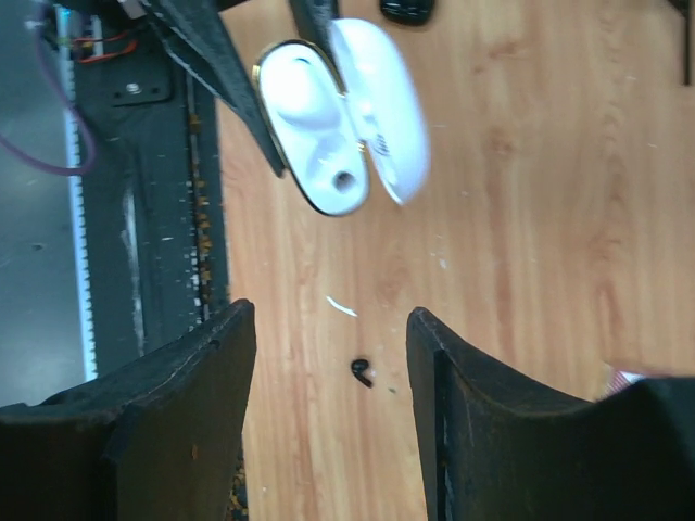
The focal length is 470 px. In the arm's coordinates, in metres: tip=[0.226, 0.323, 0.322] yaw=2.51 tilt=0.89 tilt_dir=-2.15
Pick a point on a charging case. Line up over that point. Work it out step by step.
Charging case: at (341, 111)
Going straight down, the gripper lands at: (364, 279)
Gap right in the picture ≈ 0.005 m, after correcting for the viewing angle (in raw pixels, the point is left of the landing spot)
Gap up in the picture ≈ 0.059 m
Picture right, in the arm's axes = (cos(yaw), sin(yaw)) = (cos(2.51), sin(2.51)) = (-0.807, 0.590)
Picture up, in the arm's axes = (-sin(yaw), cos(yaw)) = (-0.590, -0.807)
Move = gap right × picture right + gap up × picture up = 0.005 × (-0.807, 0.590) + 0.059 × (-0.590, -0.807) = (-0.039, -0.045) m
Goal = tip + move = (0.226, 0.323) + (-0.039, -0.045) = (0.187, 0.278) m
Length of the move = √((-0.039)² + (-0.045)²) = 0.060 m
Lined up before the move (within 0.02 m)? 0.060 ≥ 0.02, so no
